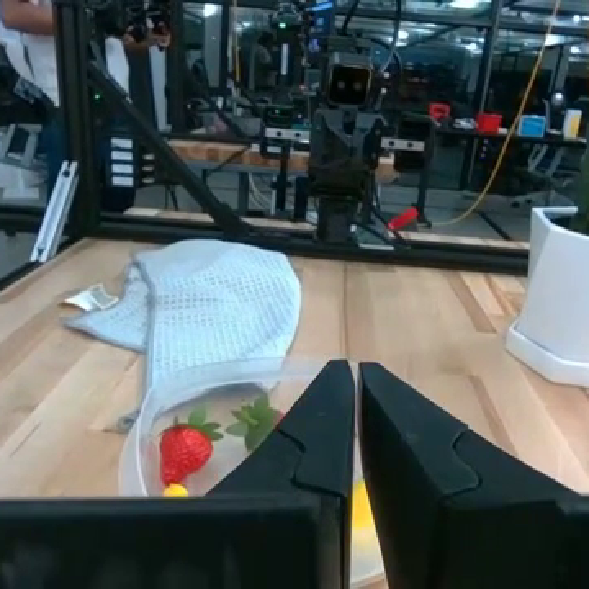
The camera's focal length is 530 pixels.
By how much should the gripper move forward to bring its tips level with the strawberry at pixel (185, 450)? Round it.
6 inches
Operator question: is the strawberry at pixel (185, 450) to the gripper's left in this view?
yes
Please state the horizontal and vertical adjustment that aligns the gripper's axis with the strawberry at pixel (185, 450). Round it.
left 3 inches / down 6 inches
